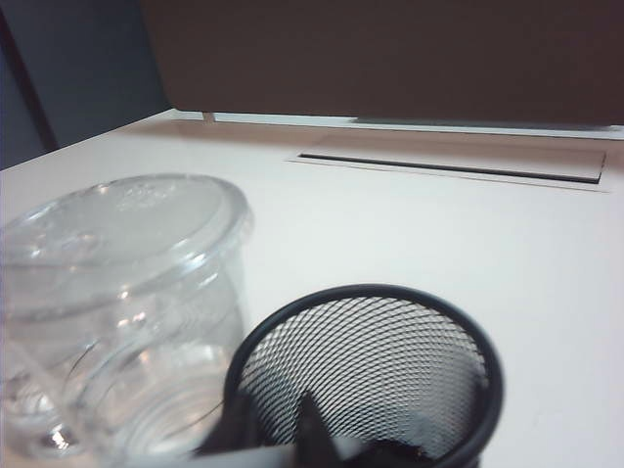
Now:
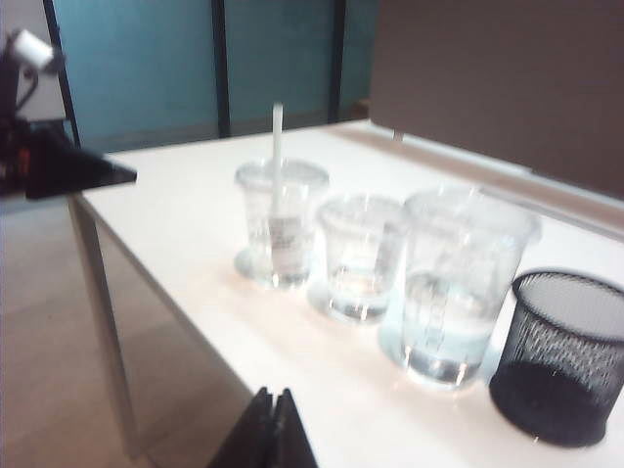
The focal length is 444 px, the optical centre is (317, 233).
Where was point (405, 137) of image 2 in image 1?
[216, 115]
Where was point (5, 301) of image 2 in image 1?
out of view
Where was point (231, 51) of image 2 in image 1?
[30, 67]
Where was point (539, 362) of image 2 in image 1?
out of view
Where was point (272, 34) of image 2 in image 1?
[75, 38]
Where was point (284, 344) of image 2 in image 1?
out of view
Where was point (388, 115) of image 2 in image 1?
[189, 93]
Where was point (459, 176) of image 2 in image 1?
[278, 146]
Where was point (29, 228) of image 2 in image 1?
out of view
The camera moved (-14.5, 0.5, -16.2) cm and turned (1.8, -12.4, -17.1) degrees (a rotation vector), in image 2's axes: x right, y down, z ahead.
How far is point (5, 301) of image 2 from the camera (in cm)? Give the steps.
In image 1: out of view, so can't triangulate
Estimated depth ≈ 166.9 cm
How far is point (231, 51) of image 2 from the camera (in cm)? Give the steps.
In image 1: (30, 67)
Lens distortion: small
Corrected for the turn = (30, 67) rotated by (-1.8, 12.4, 17.1) degrees = (203, 42)
Disparity in x = 203 − 231 = -28 px
Pixels from centre = 203 − 317 = -114 px
Depth = (focal length × move right − pixels from centre × move ahead) ÷ disparity = (444 × (-14.5) − (-114) × (-16.2)) ÷ (-28) = (-6438 − 1846.8) ÷ (-28) = -8284.8 ÷ (-28) = 295.9 cm
